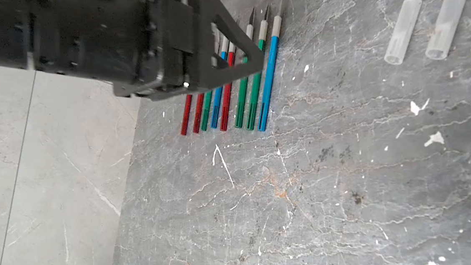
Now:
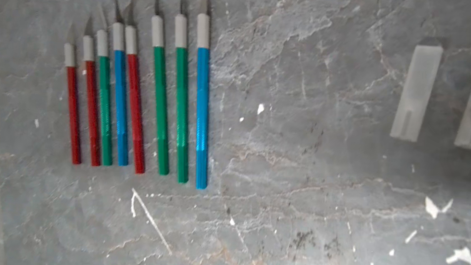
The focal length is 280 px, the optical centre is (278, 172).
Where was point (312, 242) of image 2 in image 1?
[331, 154]
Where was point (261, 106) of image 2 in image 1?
[307, 66]
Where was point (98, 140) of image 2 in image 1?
[200, 114]
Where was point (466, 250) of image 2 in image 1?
[438, 133]
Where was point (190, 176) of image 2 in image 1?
[255, 126]
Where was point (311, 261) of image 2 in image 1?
[329, 169]
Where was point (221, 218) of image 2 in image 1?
[272, 152]
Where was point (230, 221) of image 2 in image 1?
[277, 152]
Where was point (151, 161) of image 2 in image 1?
[231, 121]
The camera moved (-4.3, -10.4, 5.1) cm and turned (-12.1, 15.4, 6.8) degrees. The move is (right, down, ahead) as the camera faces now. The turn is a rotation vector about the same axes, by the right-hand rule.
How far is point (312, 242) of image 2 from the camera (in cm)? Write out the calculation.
Same point in image 1: (331, 154)
Lens distortion: small, but non-square pixels can throw off triangulation
Depth by eye ≈ 17.2 cm
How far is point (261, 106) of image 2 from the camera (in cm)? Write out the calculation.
Same point in image 1: (307, 66)
Lens distortion: small, but non-square pixels can throw off triangulation
Depth by eye ≈ 18.1 cm
